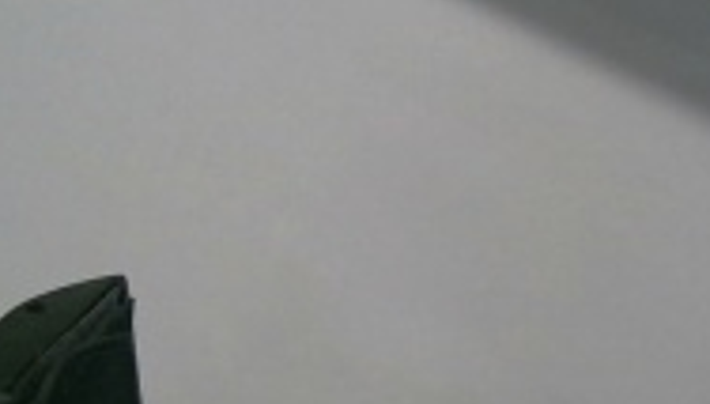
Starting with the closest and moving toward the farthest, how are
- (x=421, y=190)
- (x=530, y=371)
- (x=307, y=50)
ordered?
(x=530, y=371) < (x=421, y=190) < (x=307, y=50)

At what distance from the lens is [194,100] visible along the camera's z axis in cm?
20.3

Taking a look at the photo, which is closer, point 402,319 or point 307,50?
point 402,319

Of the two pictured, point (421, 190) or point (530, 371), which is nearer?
point (530, 371)

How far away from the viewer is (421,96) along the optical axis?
7.56 inches

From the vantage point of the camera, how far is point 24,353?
7.7 centimetres

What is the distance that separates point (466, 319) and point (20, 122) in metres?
0.122

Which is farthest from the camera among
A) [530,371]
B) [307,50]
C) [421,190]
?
[307,50]

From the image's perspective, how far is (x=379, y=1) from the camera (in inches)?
8.50

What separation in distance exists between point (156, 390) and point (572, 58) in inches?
4.64

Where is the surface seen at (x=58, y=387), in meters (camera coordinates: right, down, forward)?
(-0.027, 0.017, 0.077)

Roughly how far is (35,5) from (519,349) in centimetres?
16.8

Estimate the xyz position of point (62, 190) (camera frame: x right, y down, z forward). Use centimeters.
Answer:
(-6.5, -0.2, 19.1)

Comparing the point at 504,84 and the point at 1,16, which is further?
the point at 1,16

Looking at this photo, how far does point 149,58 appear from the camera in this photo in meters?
0.216

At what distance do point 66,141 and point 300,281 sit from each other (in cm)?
7.3

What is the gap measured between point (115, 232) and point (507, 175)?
8.5 cm

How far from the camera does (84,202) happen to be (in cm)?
18.7

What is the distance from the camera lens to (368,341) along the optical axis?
0.505 ft

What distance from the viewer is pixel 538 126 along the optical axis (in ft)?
0.592

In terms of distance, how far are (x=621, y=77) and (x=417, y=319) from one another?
77 millimetres

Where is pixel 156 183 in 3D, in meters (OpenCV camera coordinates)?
(-0.044, -0.004, 0.188)

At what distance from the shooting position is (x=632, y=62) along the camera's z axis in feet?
0.618
